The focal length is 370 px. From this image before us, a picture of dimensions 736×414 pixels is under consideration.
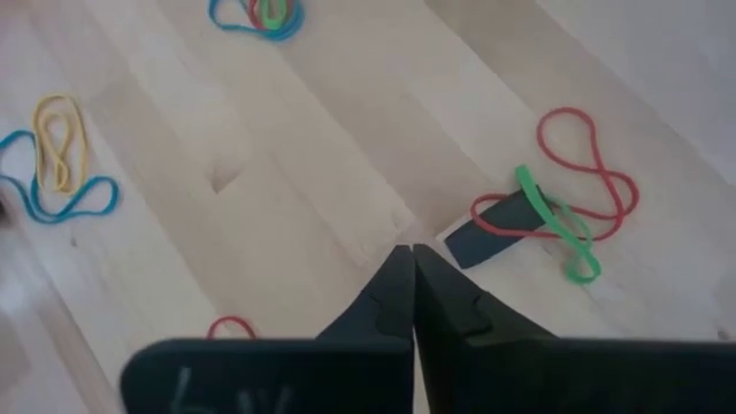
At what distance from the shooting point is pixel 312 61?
0.828 ft

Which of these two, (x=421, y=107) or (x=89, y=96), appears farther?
(x=89, y=96)

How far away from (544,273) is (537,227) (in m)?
0.028

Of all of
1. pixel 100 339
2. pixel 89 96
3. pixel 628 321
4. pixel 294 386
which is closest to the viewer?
pixel 294 386

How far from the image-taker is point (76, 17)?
29.4 centimetres

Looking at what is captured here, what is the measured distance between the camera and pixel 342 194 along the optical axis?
0.784ft

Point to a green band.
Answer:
(552, 224)

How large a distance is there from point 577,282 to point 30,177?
1.288 feet

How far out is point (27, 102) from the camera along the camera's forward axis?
0.295 meters

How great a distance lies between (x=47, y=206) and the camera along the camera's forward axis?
281 mm

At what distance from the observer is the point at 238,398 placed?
0.115ft

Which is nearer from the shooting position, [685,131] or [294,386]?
[294,386]

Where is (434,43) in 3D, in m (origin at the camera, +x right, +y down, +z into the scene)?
(0.044, -0.104, 0.238)

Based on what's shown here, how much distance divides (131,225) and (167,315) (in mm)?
70

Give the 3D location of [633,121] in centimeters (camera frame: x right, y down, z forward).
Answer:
(15.3, -4.8, 21.1)

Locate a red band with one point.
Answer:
[600, 171]

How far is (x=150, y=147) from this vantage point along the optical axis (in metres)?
0.269

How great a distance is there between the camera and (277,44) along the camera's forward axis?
25.9 centimetres

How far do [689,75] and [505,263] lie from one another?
0.148 m
